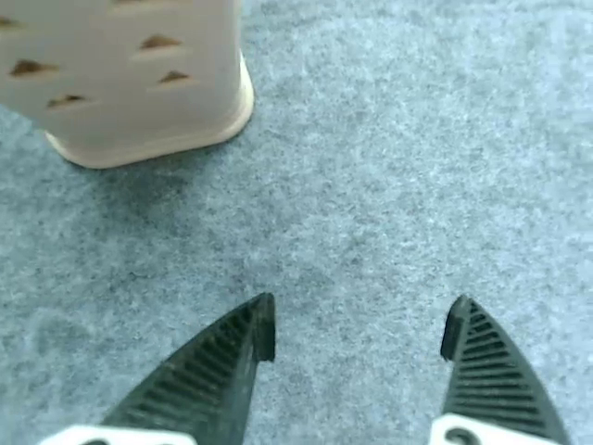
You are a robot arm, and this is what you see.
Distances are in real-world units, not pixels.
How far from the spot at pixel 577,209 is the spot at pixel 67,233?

19.1 centimetres.

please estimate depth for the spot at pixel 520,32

17.3 centimetres.

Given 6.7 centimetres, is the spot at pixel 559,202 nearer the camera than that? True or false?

False.

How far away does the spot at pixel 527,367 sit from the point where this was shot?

9.1 centimetres.

